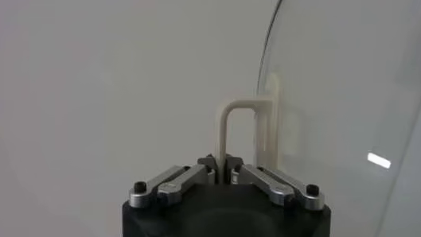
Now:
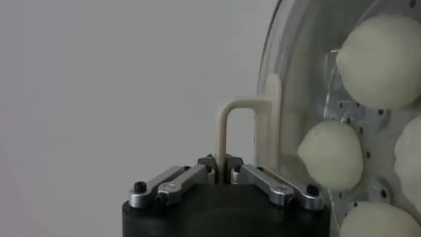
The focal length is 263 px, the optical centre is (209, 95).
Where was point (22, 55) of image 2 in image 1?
out of view
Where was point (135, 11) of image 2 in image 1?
out of view
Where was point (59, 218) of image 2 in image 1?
[129, 25]
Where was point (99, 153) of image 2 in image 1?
out of view
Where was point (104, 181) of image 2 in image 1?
out of view
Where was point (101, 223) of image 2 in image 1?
[169, 37]
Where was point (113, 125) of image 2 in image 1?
out of view
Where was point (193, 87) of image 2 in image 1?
out of view
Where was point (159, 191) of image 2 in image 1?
on the gripper
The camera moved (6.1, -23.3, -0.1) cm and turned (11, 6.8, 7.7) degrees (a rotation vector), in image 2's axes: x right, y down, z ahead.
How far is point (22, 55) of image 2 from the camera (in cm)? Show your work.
Match in image 1: out of view, so can't triangulate
Estimated depth ≈ 44.9 cm
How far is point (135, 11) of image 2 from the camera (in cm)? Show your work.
Match in image 1: out of view, so can't triangulate
Estimated depth ≈ 46.4 cm
